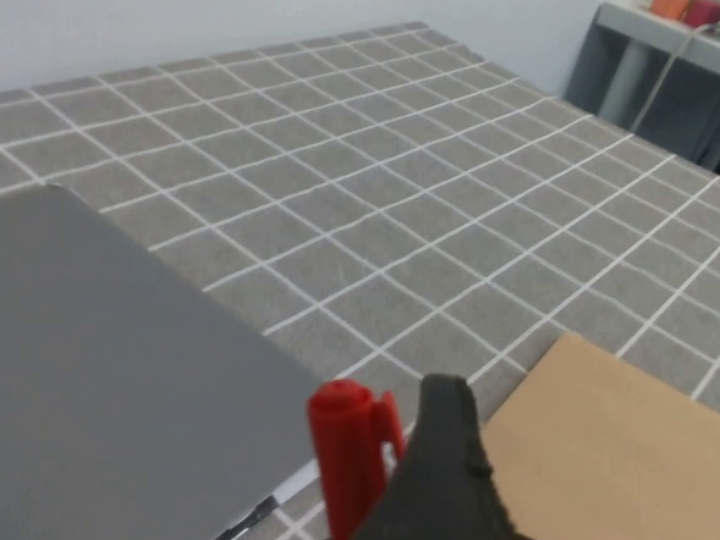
The pen at (350, 455) lies at roughly 4.9 in from the camera.
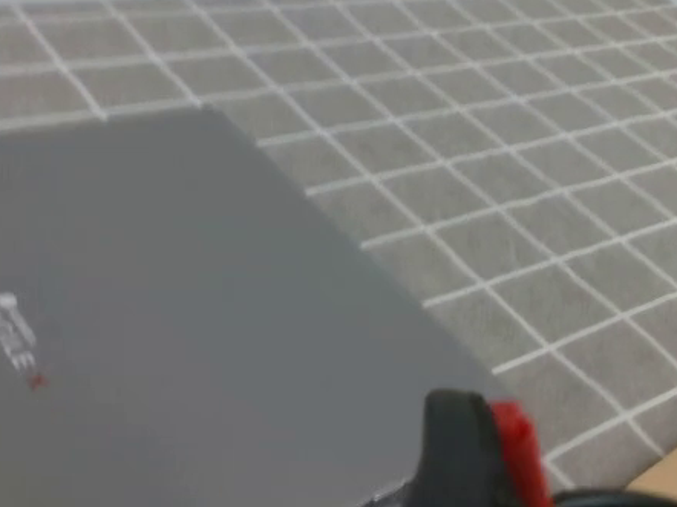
The spot at (222, 115) lies at roughly 16.9 in from the camera.
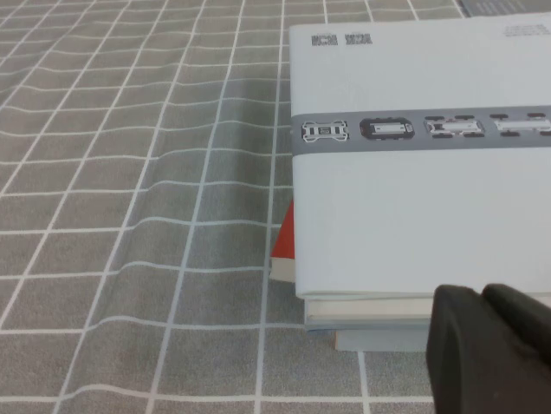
The grey cloth at (129, 259) lies at roughly 12.0 in from the camera.
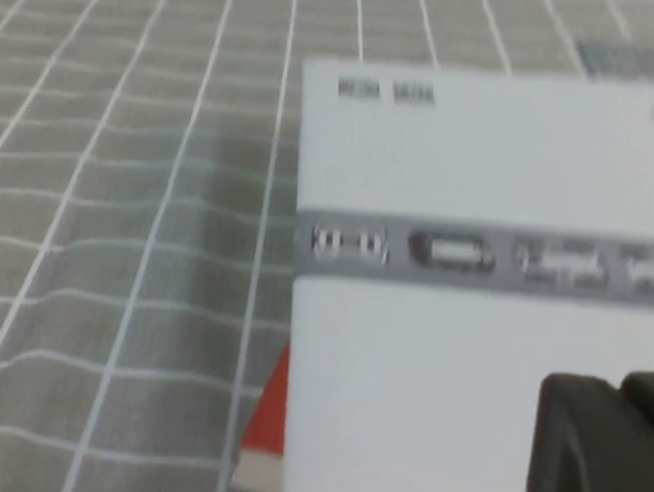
The white book at (462, 372) lies at roughly 10.7 in from the camera.
